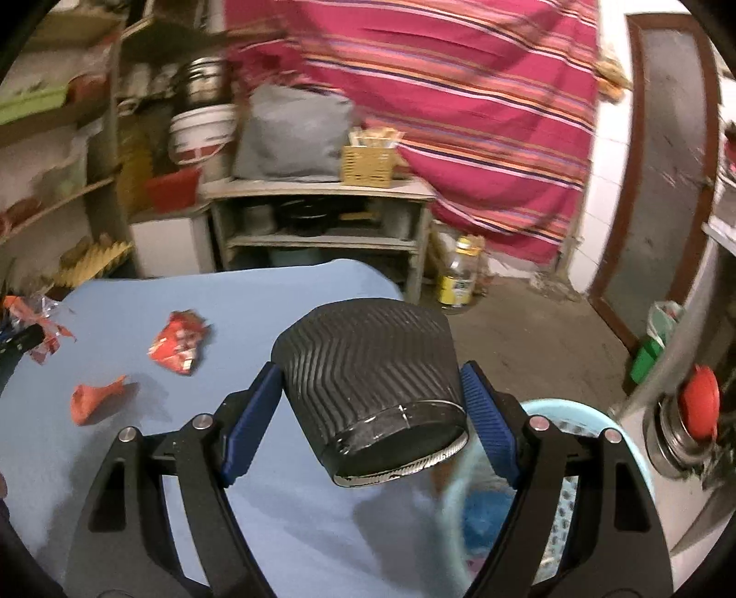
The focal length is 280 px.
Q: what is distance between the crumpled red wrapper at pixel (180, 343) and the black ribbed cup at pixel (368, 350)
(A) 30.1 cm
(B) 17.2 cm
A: A
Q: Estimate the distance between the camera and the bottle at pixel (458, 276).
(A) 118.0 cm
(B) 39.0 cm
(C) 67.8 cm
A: A
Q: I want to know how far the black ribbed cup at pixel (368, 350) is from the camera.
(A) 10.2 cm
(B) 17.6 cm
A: A
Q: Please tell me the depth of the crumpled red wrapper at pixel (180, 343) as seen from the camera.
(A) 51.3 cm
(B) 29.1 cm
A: B
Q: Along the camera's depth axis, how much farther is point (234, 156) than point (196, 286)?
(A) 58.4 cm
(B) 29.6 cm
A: A
